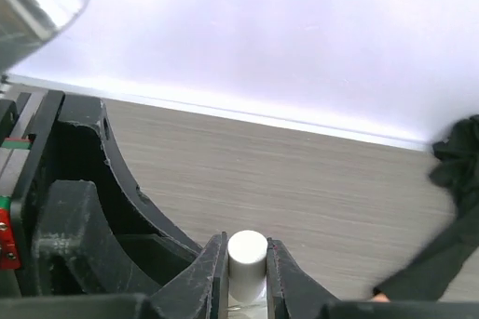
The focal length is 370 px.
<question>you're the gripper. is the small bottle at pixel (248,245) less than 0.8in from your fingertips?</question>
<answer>yes</answer>
